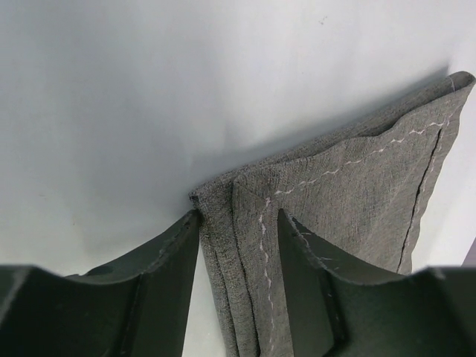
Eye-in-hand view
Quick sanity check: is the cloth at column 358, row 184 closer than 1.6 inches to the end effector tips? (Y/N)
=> N
